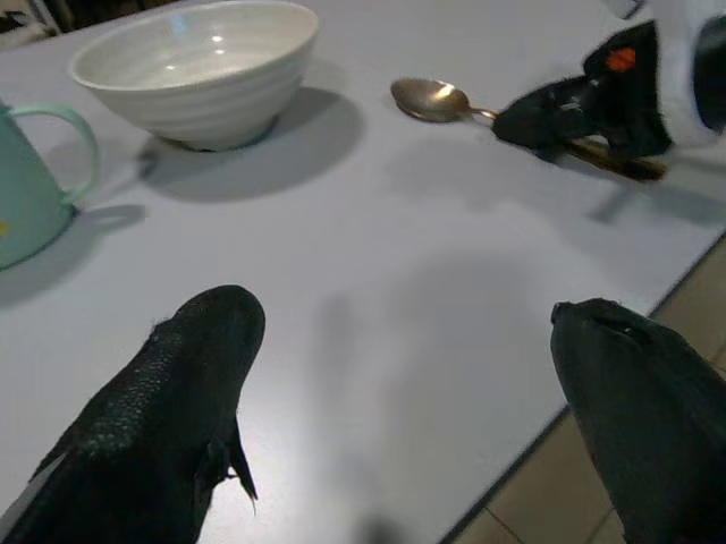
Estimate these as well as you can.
- How far into the scene is the spoon seen at column 430, row 101, counting from the camera in inches?
- 12.4 inches
- Point column 254, row 152: how much farther than point column 591, row 274 in inches?
- 3.7 inches
- distance camera point column 220, row 65
Answer in inches.
- 13.4 inches
